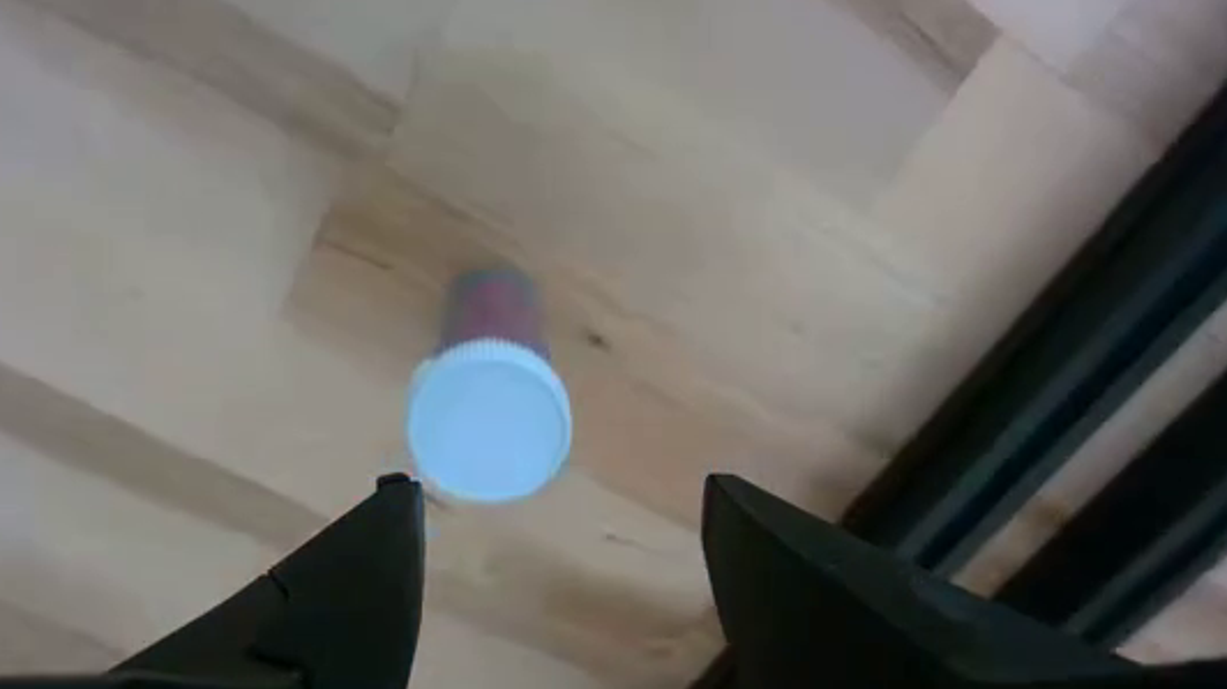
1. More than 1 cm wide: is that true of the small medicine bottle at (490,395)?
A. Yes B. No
A
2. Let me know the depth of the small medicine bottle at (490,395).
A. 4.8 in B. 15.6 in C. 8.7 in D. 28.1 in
A
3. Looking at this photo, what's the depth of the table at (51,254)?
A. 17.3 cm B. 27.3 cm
A
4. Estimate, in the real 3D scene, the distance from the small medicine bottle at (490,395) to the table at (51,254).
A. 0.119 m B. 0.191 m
A
